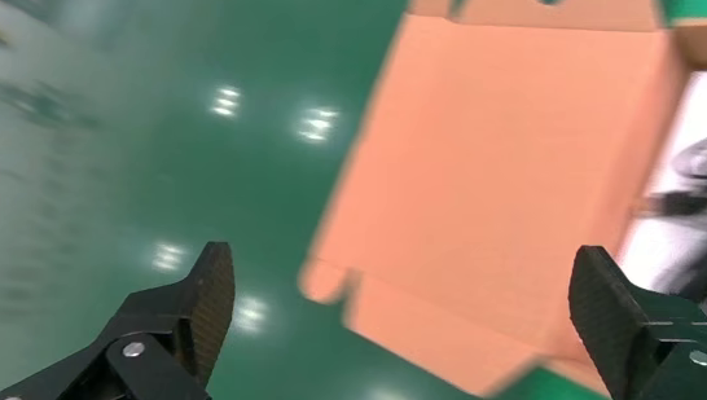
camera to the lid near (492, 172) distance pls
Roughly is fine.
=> About 41 cm.
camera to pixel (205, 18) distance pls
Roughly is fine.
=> About 83 cm.
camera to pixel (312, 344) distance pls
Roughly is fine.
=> About 53 cm.
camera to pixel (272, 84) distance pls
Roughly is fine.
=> About 68 cm.
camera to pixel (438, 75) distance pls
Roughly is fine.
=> About 48 cm.
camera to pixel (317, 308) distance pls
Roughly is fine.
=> About 54 cm.
